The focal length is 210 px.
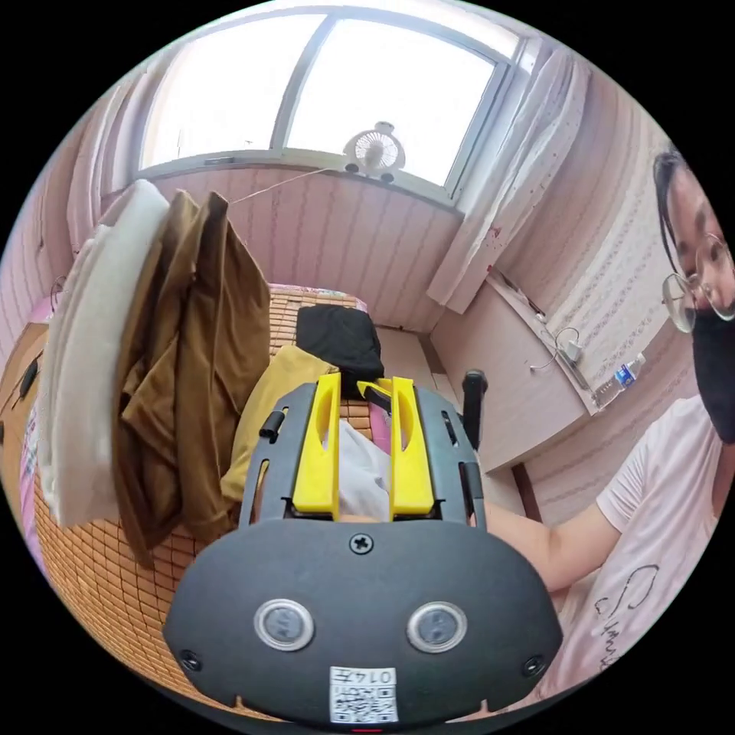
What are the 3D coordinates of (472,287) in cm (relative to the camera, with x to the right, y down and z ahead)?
(64.8, -57.0, 122.0)

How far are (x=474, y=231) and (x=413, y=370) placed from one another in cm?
99.7

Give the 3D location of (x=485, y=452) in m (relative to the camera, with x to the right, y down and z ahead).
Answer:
(0.689, 0.453, 1.145)

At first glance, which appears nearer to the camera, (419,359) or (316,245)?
(316,245)

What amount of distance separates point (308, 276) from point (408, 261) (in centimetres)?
66.1

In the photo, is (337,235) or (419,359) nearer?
(337,235)

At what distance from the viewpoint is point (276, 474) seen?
0.220ft

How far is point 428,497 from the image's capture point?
0.063 m

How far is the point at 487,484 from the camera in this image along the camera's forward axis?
1104mm

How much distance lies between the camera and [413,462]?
0.244ft

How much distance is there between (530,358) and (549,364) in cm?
11.4

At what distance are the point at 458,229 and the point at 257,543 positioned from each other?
151.1 centimetres

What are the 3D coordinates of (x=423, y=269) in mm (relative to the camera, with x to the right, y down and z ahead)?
(347, -718, 1323)

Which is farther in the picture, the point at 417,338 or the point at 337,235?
the point at 417,338

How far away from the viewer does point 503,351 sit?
1073mm

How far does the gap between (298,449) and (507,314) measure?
1.300 meters

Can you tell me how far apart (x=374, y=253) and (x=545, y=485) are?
5.846 feet

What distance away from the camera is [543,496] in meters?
0.942

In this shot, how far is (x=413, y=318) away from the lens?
167.4 cm

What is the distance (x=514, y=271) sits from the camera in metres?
1.242

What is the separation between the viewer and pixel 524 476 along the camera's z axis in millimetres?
1096
